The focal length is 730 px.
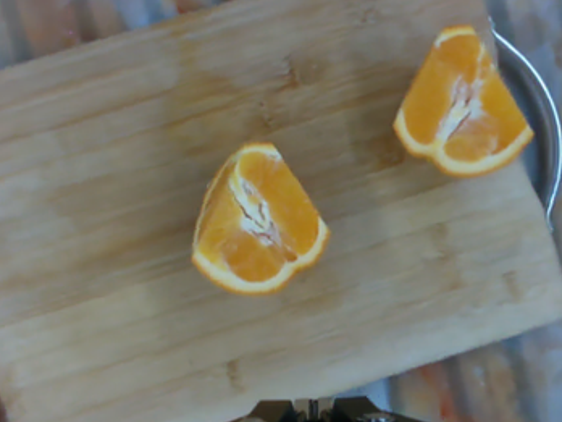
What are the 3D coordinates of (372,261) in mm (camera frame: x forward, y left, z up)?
(427, -54, -30)

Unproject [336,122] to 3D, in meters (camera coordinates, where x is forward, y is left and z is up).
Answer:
(0.424, -0.033, 0.052)

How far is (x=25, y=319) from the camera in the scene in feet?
1.409

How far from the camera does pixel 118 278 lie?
16.87 inches

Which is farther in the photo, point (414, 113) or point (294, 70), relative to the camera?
point (294, 70)

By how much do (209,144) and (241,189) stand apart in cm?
5.3

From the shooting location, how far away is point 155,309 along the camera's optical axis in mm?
429

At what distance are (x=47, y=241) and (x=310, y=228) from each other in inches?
6.08

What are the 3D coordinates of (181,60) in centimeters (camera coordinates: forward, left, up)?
(42.4, 5.7, 8.6)

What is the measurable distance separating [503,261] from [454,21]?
14.3 cm

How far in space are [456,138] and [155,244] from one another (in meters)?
0.181

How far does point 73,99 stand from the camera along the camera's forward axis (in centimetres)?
42.5

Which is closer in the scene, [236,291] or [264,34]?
[236,291]

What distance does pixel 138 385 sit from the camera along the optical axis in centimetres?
43.1

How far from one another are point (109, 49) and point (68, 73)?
0.027 metres

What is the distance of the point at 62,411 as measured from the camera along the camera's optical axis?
1.416ft

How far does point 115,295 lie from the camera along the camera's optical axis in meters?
0.429

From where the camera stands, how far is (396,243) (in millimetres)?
427

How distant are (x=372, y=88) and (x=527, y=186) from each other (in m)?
0.109

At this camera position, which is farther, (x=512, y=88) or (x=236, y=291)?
(x=512, y=88)

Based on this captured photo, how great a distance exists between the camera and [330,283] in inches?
16.85
